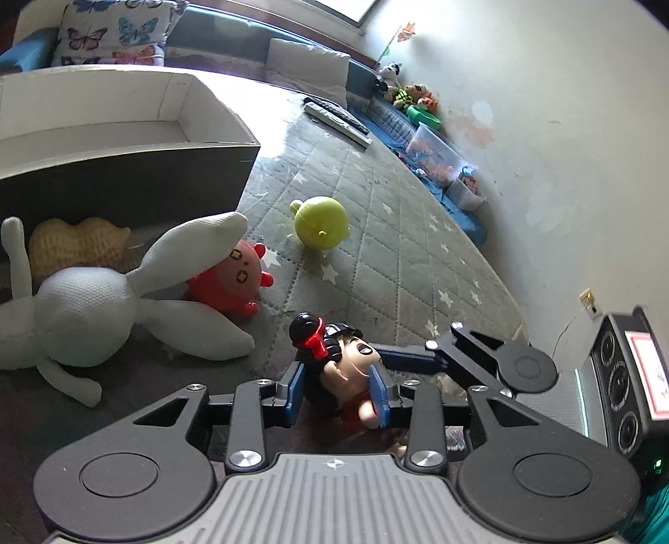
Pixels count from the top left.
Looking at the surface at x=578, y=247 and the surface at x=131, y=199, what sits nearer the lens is the surface at x=131, y=199.
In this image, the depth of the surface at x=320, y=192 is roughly 370 mm.
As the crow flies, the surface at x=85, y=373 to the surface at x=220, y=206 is 176 mm.
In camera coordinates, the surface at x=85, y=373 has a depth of 127 mm.
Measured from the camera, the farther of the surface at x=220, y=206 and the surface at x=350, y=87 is the surface at x=350, y=87.
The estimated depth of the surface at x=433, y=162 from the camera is 1757 mm.
